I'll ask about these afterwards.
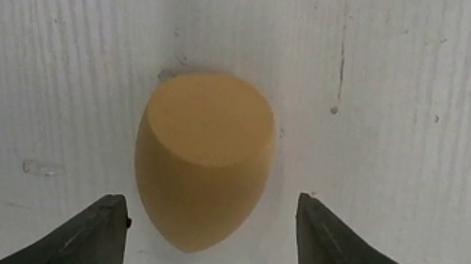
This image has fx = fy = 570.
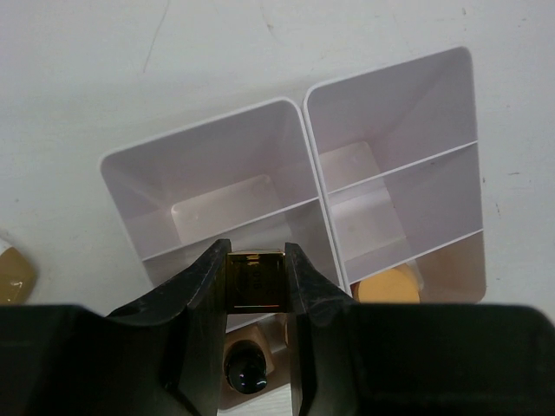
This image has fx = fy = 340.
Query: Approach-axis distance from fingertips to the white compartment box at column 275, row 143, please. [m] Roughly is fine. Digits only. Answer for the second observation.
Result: 0.07
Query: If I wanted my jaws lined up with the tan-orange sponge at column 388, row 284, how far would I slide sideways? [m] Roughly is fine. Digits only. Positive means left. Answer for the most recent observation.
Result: -0.08
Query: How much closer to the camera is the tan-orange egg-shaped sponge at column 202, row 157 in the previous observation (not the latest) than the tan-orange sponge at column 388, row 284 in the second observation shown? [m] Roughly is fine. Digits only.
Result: 0.06
